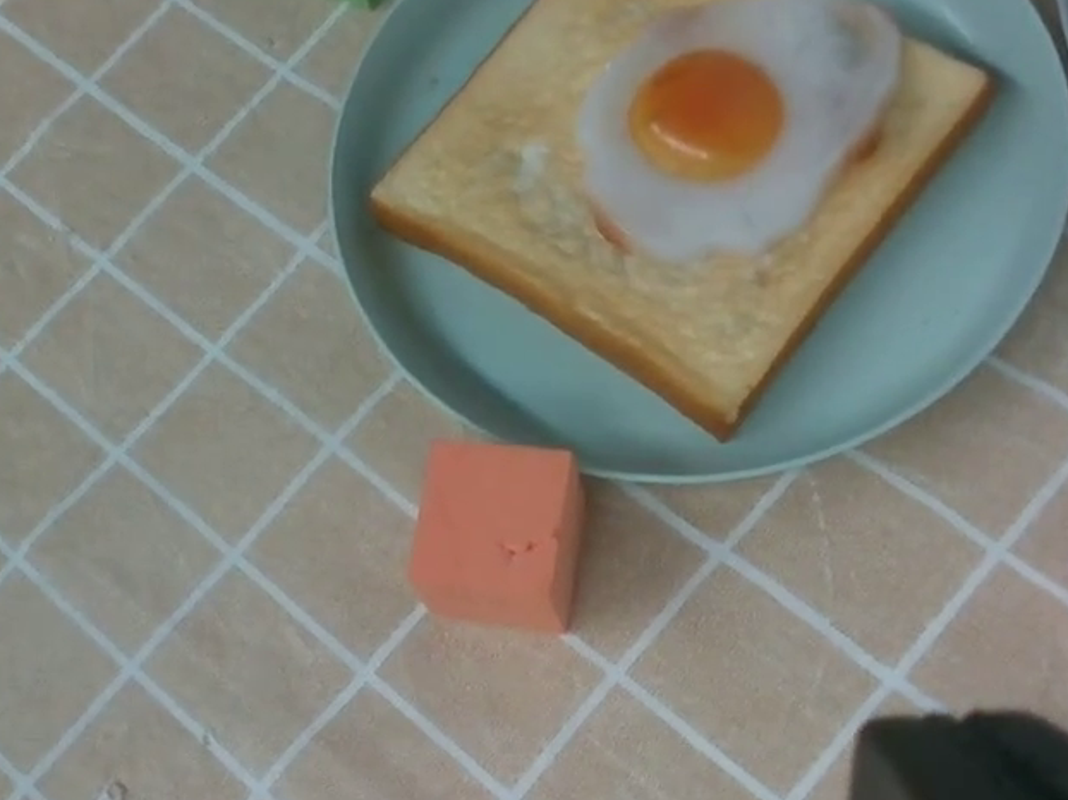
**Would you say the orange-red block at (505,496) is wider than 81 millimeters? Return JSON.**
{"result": false}

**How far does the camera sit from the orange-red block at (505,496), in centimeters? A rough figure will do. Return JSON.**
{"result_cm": 36}

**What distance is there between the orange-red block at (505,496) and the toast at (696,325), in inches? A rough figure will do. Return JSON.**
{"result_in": 3}

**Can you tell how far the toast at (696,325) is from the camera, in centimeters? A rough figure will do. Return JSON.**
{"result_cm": 39}

